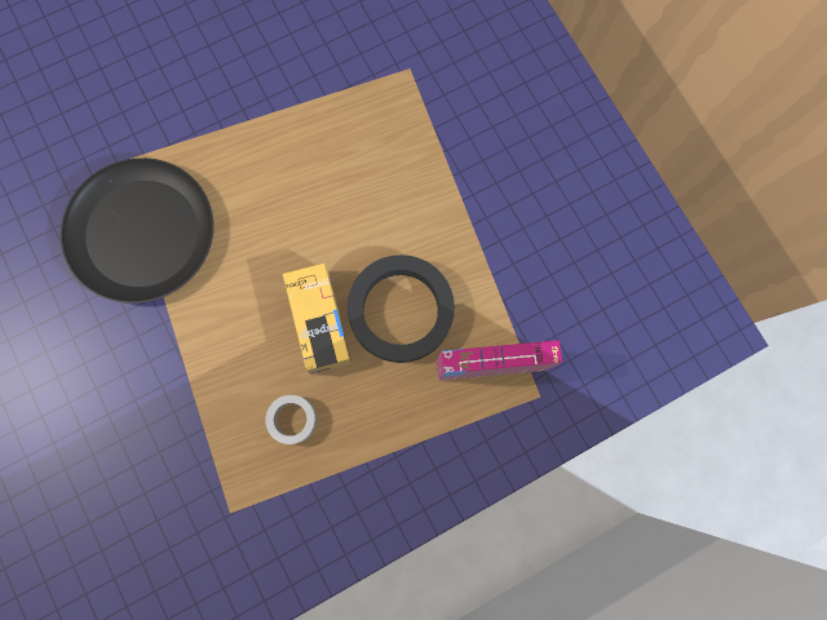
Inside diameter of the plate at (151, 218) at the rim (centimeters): 15.1 cm
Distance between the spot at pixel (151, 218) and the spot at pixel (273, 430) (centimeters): 25.7 cm
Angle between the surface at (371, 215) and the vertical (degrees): 90 deg
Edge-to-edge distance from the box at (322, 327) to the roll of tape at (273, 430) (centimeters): 2.5 cm
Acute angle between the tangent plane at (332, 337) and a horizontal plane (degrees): 0 deg
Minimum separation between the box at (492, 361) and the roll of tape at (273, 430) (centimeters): 12.7 cm
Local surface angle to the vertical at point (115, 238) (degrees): 90 deg
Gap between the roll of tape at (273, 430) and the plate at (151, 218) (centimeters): 14.9 cm
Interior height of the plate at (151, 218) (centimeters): 1.3 cm
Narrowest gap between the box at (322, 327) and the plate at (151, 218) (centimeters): 8.2 cm
